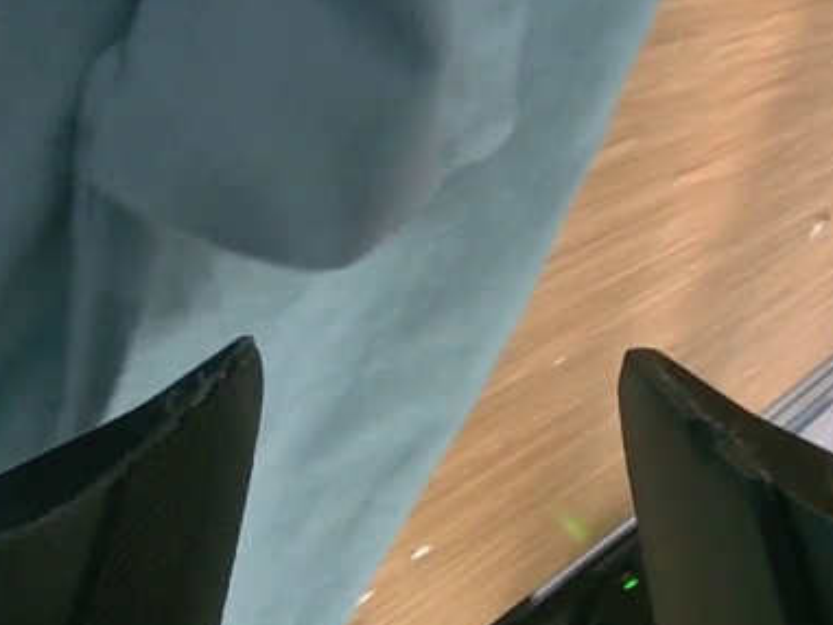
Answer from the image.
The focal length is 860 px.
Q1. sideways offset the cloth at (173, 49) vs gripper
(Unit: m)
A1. 0.036m left

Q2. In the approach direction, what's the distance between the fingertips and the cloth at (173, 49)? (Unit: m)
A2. about 0.016m

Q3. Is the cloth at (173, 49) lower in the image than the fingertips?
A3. no

